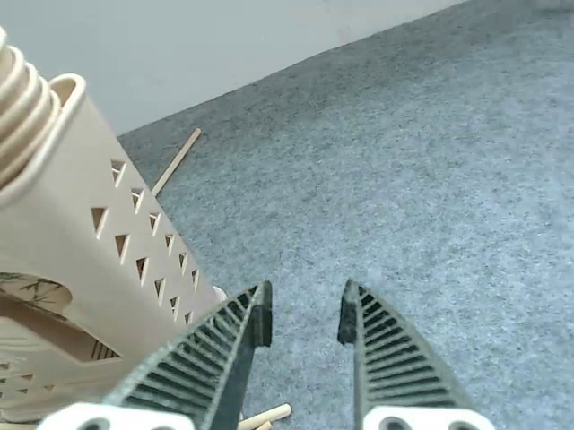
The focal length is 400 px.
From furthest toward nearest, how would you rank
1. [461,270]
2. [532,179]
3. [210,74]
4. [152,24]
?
1. [210,74]
2. [152,24]
3. [532,179]
4. [461,270]

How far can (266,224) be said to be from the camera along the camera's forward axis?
0.305m

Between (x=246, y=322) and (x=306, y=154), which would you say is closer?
(x=246, y=322)

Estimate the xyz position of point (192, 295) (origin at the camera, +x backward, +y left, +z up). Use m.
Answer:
(-0.218, 0.057, -0.043)

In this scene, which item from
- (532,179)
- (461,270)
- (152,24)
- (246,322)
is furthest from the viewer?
(152,24)

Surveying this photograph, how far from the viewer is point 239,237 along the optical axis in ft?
0.990

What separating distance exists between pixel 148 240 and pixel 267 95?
0.290m

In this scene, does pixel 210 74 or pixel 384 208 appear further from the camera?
pixel 210 74

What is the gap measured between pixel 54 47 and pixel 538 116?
1.387 feet

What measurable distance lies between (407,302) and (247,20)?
0.330m

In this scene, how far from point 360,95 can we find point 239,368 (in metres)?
0.340

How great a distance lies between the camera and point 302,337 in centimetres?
23.7

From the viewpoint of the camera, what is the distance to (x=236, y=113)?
1.387ft

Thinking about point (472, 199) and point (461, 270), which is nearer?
point (461, 270)

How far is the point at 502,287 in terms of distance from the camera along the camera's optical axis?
0.755ft

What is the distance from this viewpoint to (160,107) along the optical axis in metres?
0.442

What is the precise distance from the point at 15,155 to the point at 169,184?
246 millimetres

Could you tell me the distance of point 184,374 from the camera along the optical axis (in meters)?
0.089

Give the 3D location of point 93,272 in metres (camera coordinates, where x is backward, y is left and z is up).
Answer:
(-0.148, 0.074, -0.021)

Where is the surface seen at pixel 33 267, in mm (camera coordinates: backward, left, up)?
(-134, 87, -17)

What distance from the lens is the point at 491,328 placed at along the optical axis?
21.6 centimetres

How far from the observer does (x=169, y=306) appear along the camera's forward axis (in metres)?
0.190
